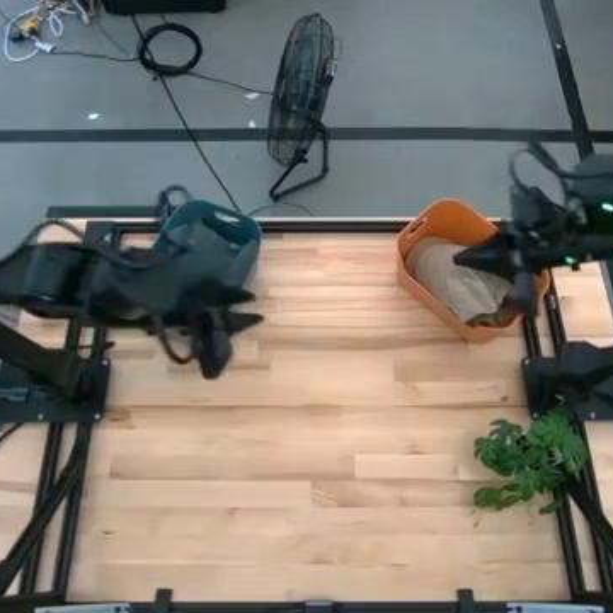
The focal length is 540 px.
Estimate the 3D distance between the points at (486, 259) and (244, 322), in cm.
31.0
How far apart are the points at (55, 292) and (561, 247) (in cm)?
55.3
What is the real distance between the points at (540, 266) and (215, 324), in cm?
39.3
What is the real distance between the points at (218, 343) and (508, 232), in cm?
37.8
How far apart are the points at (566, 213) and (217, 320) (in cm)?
42.8
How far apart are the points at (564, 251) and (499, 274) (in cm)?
8.6
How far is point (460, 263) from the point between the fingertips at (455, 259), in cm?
0.9
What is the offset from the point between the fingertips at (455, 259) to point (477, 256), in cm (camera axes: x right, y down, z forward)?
2.0, -0.2, -2.8
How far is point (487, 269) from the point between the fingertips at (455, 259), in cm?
4.4
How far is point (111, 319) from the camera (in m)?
0.574
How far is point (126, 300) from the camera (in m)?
0.512
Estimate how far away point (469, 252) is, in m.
0.699
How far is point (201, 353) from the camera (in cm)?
60.5
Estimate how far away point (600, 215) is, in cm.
56.9
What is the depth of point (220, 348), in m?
0.590
